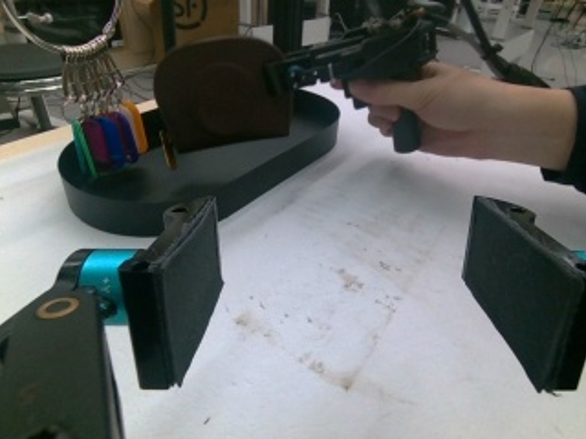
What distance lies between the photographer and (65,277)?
0.277ft

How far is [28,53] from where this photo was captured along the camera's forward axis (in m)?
1.04

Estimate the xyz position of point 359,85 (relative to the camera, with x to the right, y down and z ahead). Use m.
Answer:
(0.055, -0.109, 0.321)

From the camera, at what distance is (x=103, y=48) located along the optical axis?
1.002 feet

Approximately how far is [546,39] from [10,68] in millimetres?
3420

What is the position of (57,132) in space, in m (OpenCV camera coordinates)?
(-0.270, -0.100, 0.464)

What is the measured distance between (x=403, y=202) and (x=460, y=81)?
107mm

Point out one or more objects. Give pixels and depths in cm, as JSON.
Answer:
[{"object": "tray", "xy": [196, 178], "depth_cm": 36.1}, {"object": "pouch", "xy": [217, 94], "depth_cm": 30.2}]

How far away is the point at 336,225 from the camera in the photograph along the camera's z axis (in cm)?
31.3

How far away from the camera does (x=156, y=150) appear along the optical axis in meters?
0.40

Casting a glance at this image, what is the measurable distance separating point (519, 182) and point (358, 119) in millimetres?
201

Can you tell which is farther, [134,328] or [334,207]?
[334,207]

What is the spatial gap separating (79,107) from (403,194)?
275 millimetres

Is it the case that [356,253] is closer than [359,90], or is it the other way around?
[356,253]

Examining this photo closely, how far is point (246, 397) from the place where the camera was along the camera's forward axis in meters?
0.19

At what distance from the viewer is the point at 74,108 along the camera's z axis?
0.31 m

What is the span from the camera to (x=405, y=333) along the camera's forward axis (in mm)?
230

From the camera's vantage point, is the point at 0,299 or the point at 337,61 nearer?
the point at 0,299
